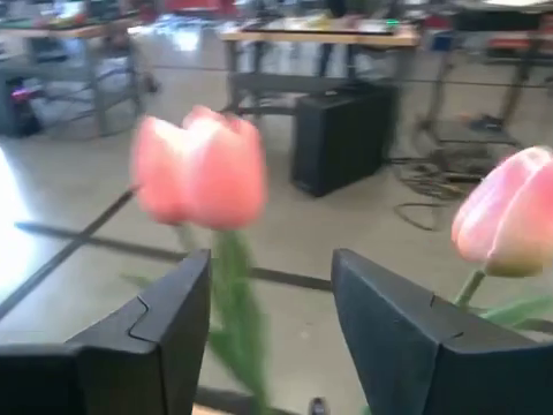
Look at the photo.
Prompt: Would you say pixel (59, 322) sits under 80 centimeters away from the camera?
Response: nope

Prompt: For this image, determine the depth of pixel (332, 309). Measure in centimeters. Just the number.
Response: 157.4

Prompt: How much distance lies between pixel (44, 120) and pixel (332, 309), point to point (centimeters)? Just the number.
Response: 303.7

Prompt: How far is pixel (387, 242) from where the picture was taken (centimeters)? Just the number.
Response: 195.1

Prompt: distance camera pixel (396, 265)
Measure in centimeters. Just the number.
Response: 181.1

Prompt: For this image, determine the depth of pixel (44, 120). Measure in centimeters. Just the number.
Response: 315.5

